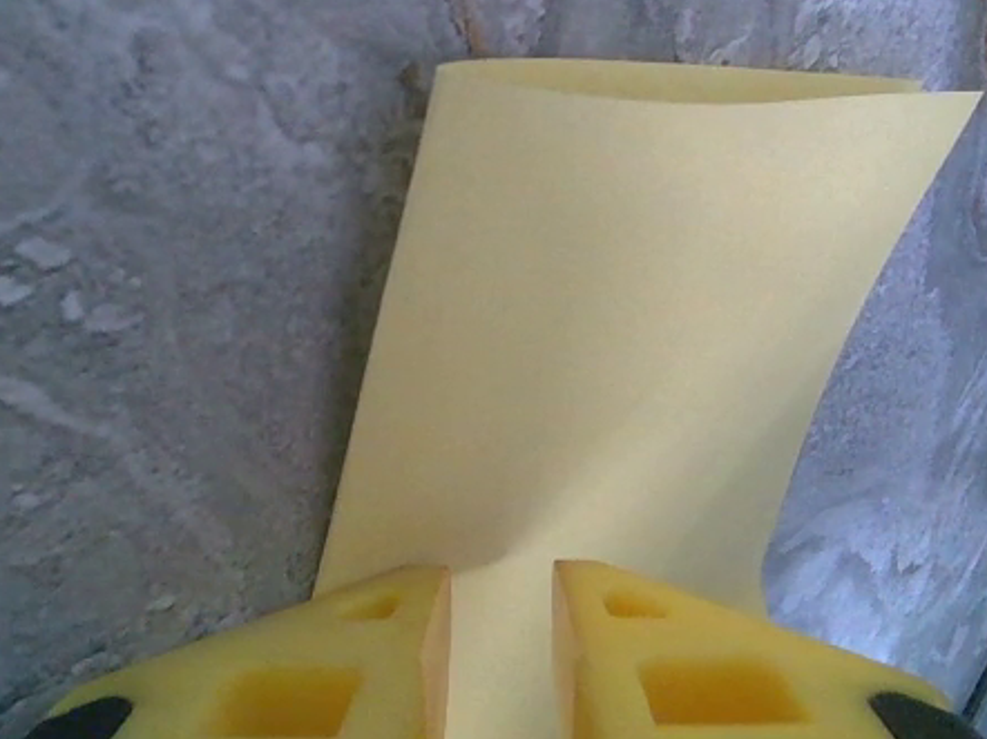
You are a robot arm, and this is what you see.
The yellow paper sheet at (650,324) — how much sideways and how much up or down to line up? Report lengths in centimeters. Needs 1.7 centimeters to the right and 2.5 centimeters up to point at the yellow paper sheet at (650,324).
Along the gripper's pointing direction, how far is the fingertip plane from the yellow paper sheet at (650,324)? Report lengths in centimeters. Around 1.7 centimeters to go.
